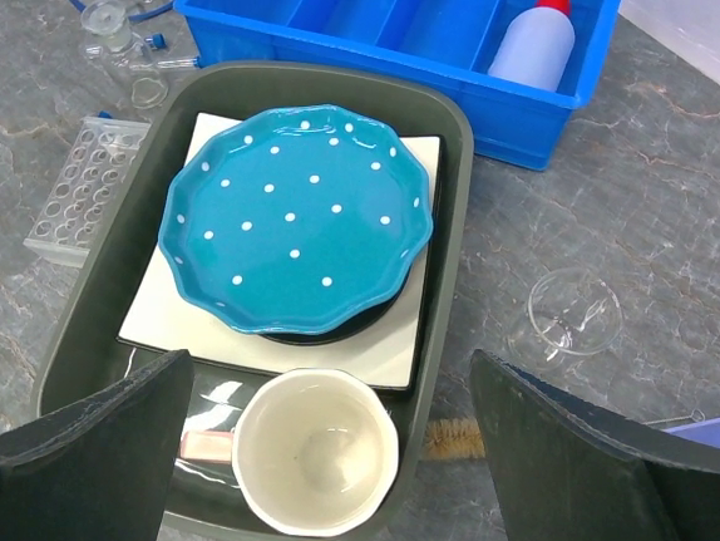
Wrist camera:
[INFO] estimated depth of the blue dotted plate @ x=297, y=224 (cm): 36.3
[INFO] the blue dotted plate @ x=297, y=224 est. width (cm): 19.2
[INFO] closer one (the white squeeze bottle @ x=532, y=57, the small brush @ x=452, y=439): small brush
